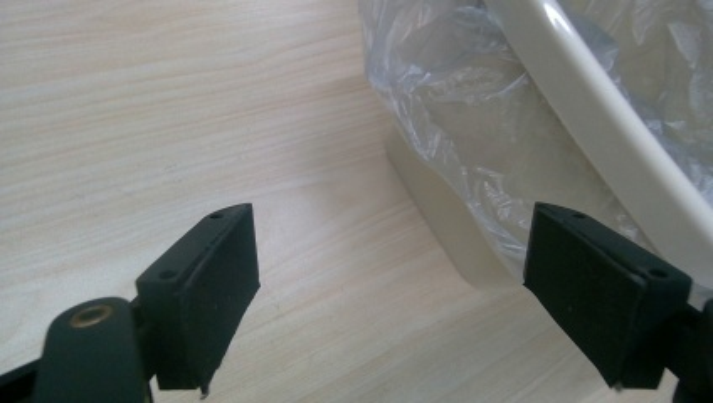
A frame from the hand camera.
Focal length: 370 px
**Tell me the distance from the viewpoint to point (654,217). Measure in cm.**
Approx. 11.4 cm

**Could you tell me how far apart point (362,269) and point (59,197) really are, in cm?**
Approx. 17.9 cm

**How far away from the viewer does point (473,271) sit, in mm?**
Approx. 233 mm

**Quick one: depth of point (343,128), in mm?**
Approx. 260 mm

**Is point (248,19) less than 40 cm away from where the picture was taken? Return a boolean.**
True

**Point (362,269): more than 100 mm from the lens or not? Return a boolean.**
True

